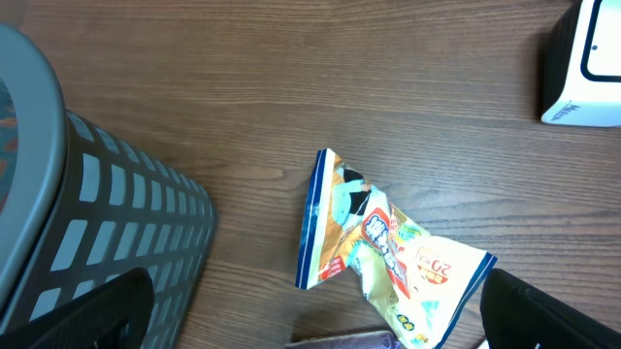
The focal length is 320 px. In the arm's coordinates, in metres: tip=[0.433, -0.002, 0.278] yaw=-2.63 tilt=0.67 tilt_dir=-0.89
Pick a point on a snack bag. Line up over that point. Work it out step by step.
Snack bag: pixel (423, 271)
Where the gripper would land: (338, 256)
Offset right in the image ~ 0.084 m
Offset up in the image ~ -0.016 m
Image right, in the arm's axes = (cos(yaw), sin(yaw)) = (cos(-2.63), sin(-2.63)) = (-0.872, -0.490)
Image up, in the arm's axes = (-sin(yaw), cos(yaw)) = (0.490, -0.872)
Move = offset right * image right + offset up * image up = 0.084 * (-0.872, -0.490) + (-0.016) * (0.490, -0.872) = (-0.081, -0.027) m
Goal = tip + move = (0.433, -0.002) + (-0.081, -0.027) = (0.352, -0.029) m
Length of the move = sqrt((-0.081)**2 + (-0.027)**2) = 0.085 m
Already lined up (within 0.02 m)? 0.085 >= 0.02, so no
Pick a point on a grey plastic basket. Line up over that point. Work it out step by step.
Grey plastic basket: pixel (107, 214)
Where the gripper would land: (338, 256)
Offset right in the image ~ -0.130 m
Offset up in the image ~ 0.026 m
Image right, in the arm's axes = (cos(yaw), sin(yaw)) = (cos(-2.63), sin(-2.63)) = (-0.872, -0.490)
Image up, in the arm's axes = (-sin(yaw), cos(yaw)) = (0.490, -0.872)
Move = offset right * image right + offset up * image up = -0.130 * (-0.872, -0.490) + 0.026 * (0.490, -0.872) = (0.126, 0.041) m
Goal = tip + move = (0.433, -0.002) + (0.126, 0.041) = (0.559, 0.039) m
Length of the move = sqrt(0.126**2 + 0.041**2) = 0.133 m
Already lined up (within 0.02 m)? 0.133 >= 0.02, so no
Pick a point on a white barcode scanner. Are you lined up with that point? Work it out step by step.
White barcode scanner: pixel (583, 49)
Where the gripper would land: (338, 256)
Offset right in the image ~ 0.235 m
Offset up in the image ~ 0.195 m
Image right, in the arm's axes = (cos(yaw), sin(yaw)) = (cos(-2.63), sin(-2.63)) = (-0.872, -0.490)
Image up, in the arm's axes = (-sin(yaw), cos(yaw)) = (0.490, -0.872)
Move = offset right * image right + offset up * image up = 0.235 * (-0.872, -0.490) + 0.195 * (0.490, -0.872) = (-0.109, -0.285) m
Goal = tip + move = (0.433, -0.002) + (-0.109, -0.285) = (0.324, -0.287) m
Length of the move = sqrt((-0.109)**2 + (-0.285)**2) = 0.305 m
Lined up (within 0.02 m)? 0.305 >= 0.02, so no
